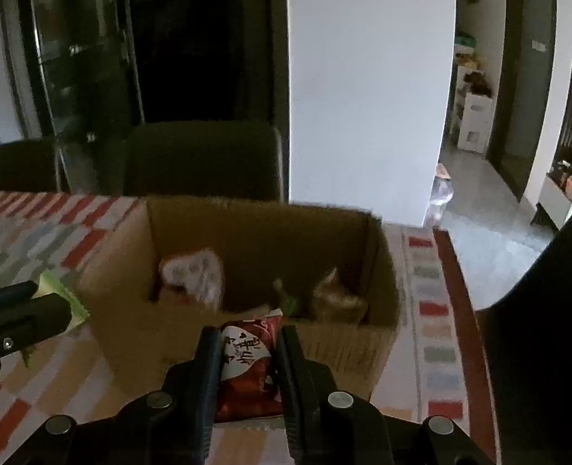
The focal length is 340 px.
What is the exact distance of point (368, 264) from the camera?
12.33 inches

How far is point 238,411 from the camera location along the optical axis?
0.313 ft

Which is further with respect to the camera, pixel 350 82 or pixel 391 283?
pixel 350 82

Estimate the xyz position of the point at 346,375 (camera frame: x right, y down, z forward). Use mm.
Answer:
(43, 96, 214)

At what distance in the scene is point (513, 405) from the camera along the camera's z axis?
47.1 centimetres

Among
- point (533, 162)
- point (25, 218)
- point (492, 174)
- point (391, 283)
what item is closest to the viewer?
point (391, 283)

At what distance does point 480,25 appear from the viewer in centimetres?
269.3

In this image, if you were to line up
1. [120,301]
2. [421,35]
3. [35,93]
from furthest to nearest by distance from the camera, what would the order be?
1. [35,93]
2. [421,35]
3. [120,301]

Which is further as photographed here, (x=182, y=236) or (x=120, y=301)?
(x=182, y=236)

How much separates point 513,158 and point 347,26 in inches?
96.77

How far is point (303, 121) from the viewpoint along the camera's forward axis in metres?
1.254

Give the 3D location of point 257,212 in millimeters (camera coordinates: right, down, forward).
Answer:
(-27, -19, 322)

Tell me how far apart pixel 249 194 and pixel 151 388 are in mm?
480

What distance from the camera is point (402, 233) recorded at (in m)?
0.542

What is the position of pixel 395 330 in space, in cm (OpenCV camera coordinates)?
(6.8, 5.8, 19.2)

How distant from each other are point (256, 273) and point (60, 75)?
5.925ft

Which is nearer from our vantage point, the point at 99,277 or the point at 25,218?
the point at 99,277

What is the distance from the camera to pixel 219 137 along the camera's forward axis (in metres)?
0.682

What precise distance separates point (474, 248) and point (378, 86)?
3.802 ft

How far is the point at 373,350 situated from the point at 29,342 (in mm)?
188

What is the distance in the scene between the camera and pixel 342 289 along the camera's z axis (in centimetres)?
34.1

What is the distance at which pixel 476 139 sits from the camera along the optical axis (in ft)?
9.621

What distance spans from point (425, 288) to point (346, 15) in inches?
39.53
